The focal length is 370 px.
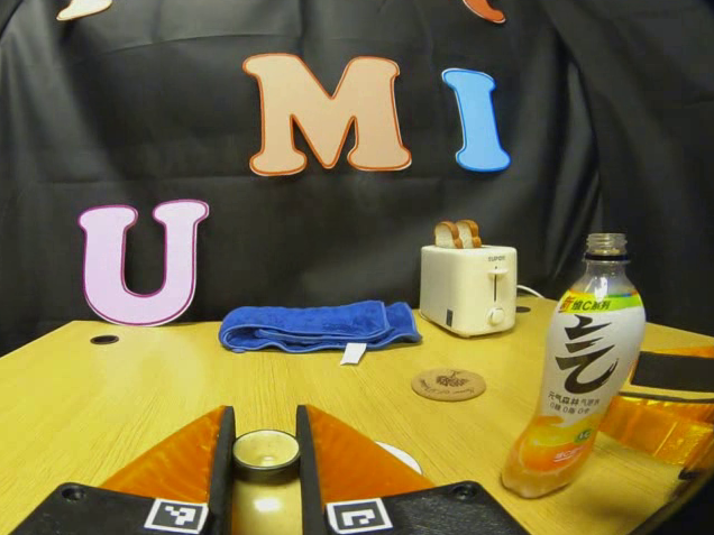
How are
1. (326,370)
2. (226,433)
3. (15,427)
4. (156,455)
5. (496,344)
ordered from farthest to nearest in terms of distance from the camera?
(496,344) → (326,370) → (15,427) → (226,433) → (156,455)

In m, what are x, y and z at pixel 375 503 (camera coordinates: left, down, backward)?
(-0.010, 0.070, -0.076)

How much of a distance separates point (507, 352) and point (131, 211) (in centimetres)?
75.4

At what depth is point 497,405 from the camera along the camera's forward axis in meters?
0.33

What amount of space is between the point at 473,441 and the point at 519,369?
188mm

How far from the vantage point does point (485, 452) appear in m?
0.25

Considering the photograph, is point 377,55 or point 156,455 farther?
point 377,55

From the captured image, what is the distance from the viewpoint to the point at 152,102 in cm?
60.9

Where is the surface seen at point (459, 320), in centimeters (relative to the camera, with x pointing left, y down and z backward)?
(-17.3, 9.8, -57.6)

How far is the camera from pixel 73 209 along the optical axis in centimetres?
58.6

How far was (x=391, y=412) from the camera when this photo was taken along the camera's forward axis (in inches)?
13.33

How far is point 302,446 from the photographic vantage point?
118mm

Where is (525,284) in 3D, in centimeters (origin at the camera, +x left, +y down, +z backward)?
(-43.6, 5.2, -84.9)

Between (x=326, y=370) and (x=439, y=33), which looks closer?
(x=326, y=370)

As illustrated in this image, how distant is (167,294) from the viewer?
643 millimetres

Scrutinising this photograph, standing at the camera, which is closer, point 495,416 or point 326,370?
point 495,416

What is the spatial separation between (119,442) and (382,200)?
0.69m

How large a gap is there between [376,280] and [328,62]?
569 millimetres

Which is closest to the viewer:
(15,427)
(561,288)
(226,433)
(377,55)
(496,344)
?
(226,433)

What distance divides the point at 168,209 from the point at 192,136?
0.18 metres

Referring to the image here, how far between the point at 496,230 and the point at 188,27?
36.18 inches

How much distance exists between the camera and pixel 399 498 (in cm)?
7.8

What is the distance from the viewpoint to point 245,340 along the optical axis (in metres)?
0.54
